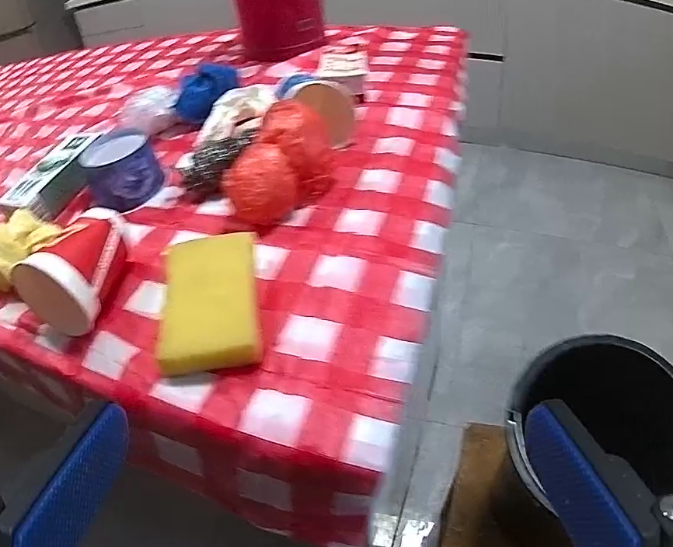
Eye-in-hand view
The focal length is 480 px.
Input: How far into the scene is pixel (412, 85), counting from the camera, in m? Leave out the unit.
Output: 0.526
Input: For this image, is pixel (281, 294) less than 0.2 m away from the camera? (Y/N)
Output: N
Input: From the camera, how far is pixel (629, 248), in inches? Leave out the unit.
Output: 58.3
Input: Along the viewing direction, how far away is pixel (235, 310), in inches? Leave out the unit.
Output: 11.2
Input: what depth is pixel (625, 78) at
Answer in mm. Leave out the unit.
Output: 1511
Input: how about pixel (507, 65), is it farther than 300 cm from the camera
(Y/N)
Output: N
